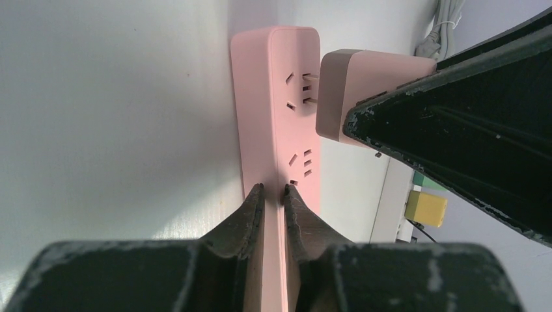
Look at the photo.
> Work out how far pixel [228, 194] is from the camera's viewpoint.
6.1 inches
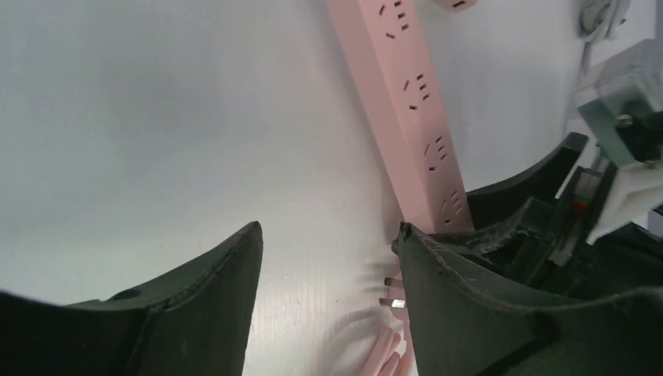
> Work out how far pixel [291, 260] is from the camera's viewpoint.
8.8 inches
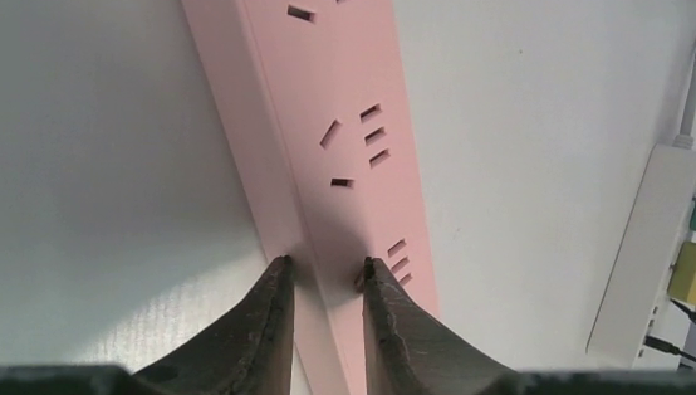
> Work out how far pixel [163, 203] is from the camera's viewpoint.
5.3 inches
